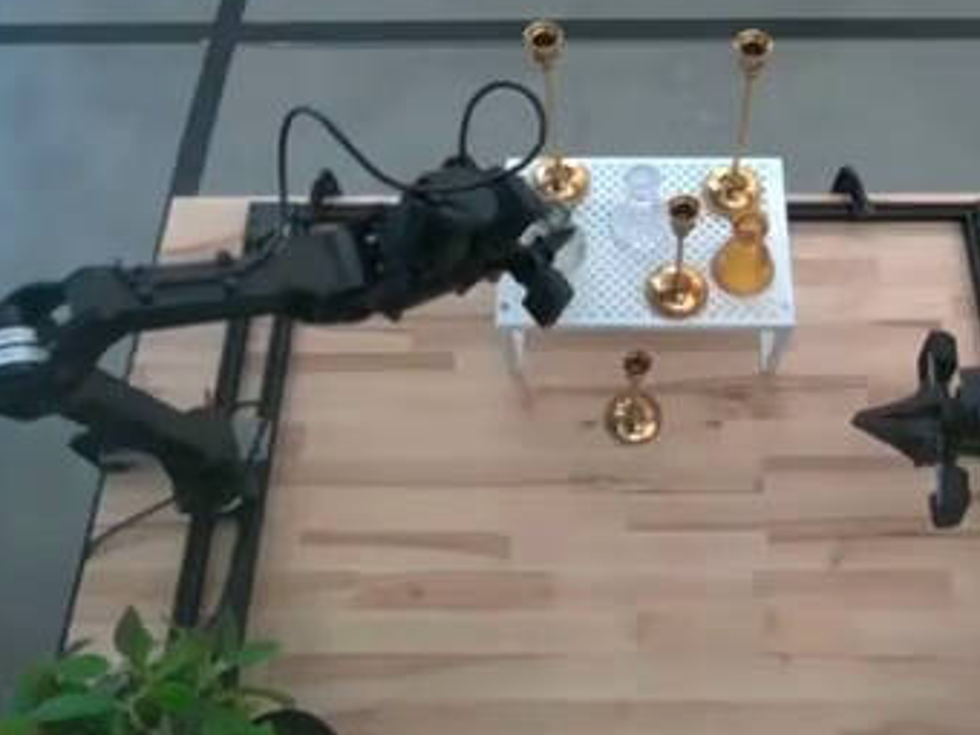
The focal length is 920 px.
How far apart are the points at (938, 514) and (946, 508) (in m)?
0.015
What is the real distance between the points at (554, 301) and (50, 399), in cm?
40.9
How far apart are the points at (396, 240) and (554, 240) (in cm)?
18.5
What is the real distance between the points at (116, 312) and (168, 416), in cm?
21.8
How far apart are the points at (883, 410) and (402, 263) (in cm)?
47.5
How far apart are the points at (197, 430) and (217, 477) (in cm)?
5.3
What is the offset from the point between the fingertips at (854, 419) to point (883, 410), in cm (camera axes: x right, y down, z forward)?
2.6, -0.9, -0.7
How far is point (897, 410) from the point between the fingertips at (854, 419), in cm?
4.2
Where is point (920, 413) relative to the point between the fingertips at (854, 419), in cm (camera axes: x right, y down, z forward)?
6.3, -0.6, -0.7
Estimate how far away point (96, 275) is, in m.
0.688
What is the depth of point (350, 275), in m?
0.753
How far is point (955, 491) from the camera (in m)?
0.823
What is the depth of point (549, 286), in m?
0.847
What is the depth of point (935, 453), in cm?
86.8
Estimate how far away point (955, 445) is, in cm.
86.9
